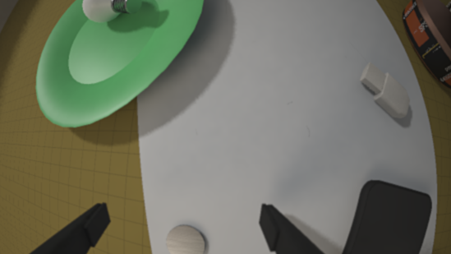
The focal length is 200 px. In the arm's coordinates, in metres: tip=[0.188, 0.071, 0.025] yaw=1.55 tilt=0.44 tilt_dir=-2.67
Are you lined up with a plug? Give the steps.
Plug: pixel (386, 90)
Where the gripper would land: (192, 208)
Offset right in the picture ~ 0.121 m
Offset up in the picture ~ 0.065 m
Picture right, in the arm's axes = (cos(yaw), sin(yaw)) = (cos(1.55), sin(1.55)) = (0.021, 1.000)
Picture up, in the arm's axes = (-sin(yaw), cos(yaw)) = (-1.000, 0.021)
Move = offset right * picture right + offset up * picture up = 0.121 * (0.021, 1.000) + 0.065 * (-1.000, 0.021) = (-0.062, 0.122) m
Goal = tip + move = (0.188, 0.071) + (-0.062, 0.122) = (0.126, 0.193) m
Length of the move = sqrt((-0.062)**2 + 0.122**2) = 0.137 m
Lined up (within 0.02 m)? 0.137 >= 0.02, so no
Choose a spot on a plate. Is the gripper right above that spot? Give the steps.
Plate: pixel (118, 48)
Where the gripper would land: (192, 208)
Offset right in the picture ~ -0.056 m
Offset up in the picture ~ 0.114 m
Picture right, in the arm's axes = (cos(yaw), sin(yaw)) = (cos(1.55), sin(1.55)) = (0.021, 1.000)
Picture up, in the arm's axes = (-sin(yaw), cos(yaw)) = (-1.000, 0.021)
Move = offset right * picture right + offset up * picture up = -0.056 * (0.021, 1.000) + 0.114 * (-1.000, 0.021) = (-0.115, -0.054) m
Goal = tip + move = (0.188, 0.071) + (-0.115, -0.054) = (0.073, 0.017) m
Length of the move = sqrt((-0.115)**2 + (-0.054)**2) = 0.127 m
Lined up (within 0.02 m)? 0.127 >= 0.02, so no
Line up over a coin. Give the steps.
Coin: pixel (186, 243)
Where the gripper would land: (192, 208)
Offset right in the picture ~ -0.003 m
Offset up in the picture ~ -0.020 m
Picture right, in the arm's axes = (cos(yaw), sin(yaw)) = (cos(1.55), sin(1.55)) = (0.021, 1.000)
Picture up, in the arm's axes = (-sin(yaw), cos(yaw)) = (-1.000, 0.021)
Move = offset right * picture right + offset up * picture up = -0.003 * (0.021, 1.000) + (-0.020) * (-1.000, 0.021) = (0.020, -0.003) m
Goal = tip + move = (0.188, 0.071) + (0.020, -0.003) = (0.208, 0.068) m
Length of the move = sqrt(0.020**2 + (-0.003)**2) = 0.02022 m
Lined up to begin with (within 0.02 m)? 0.02022 >= 0.02, so no
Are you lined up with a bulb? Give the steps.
Bulb: pixel (109, 2)
Where the gripper would land: (192, 208)
Offset right in the picture ~ -0.056 m
Offset up in the picture ~ 0.142 m
Picture right, in the arm's axes = (cos(yaw), sin(yaw)) = (cos(1.55), sin(1.55)) = (0.021, 1.000)
Picture up, in the arm's axes = (-sin(yaw), cos(yaw)) = (-1.000, 0.021)
Move = offset right * picture right + offset up * picture up = -0.056 * (0.021, 1.000) + 0.142 * (-1.000, 0.021) = (-0.143, -0.053) m
Goal = tip + move = (0.188, 0.071) + (-0.143, -0.053) = (0.045, 0.018) m
Length of the move = sqrt((-0.143)**2 + (-0.053)**2) = 0.153 m
Lined up (within 0.02 m)? 0.153 >= 0.02, so no
